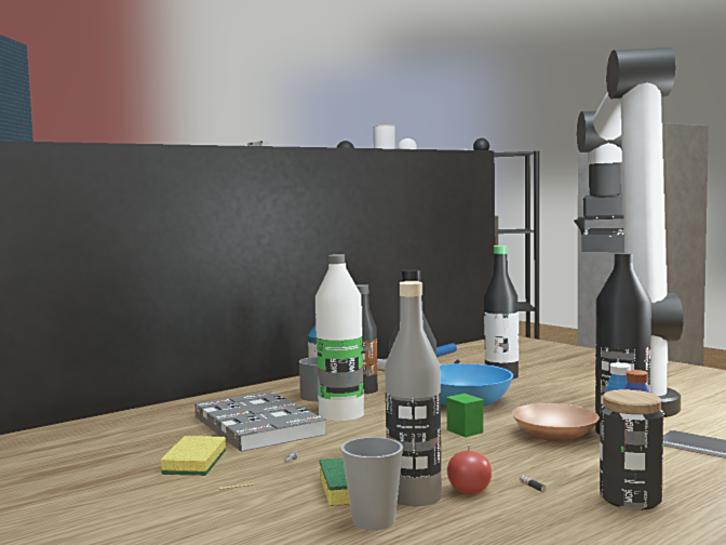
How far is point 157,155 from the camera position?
1.56 m

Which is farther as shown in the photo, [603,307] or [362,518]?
[603,307]

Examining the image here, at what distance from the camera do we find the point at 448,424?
4.370 ft

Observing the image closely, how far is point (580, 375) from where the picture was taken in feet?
5.65

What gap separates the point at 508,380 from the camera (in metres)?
1.45

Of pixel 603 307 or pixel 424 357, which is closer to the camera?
pixel 424 357

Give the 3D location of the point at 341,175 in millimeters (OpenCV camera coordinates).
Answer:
(-54, -246, 1882)

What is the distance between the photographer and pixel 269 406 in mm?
1413

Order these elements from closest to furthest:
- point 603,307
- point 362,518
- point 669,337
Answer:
point 362,518, point 603,307, point 669,337

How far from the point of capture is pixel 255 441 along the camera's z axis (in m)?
1.25

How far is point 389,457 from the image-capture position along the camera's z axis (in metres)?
0.93

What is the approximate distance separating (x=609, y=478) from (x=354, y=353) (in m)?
0.54

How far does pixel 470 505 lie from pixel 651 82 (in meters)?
0.87

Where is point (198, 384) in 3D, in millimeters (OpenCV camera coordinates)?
(-373, 253, 1660)

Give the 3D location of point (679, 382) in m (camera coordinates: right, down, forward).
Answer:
(0.684, 0.238, 1.650)

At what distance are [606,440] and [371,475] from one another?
1.067 feet

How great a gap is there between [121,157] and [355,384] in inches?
26.53

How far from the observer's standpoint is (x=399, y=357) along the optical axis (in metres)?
1.00

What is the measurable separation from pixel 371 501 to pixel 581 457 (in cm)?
42.4

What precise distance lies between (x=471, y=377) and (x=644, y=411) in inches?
24.31

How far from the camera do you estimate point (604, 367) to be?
1.28m

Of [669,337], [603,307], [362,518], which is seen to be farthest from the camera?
[669,337]
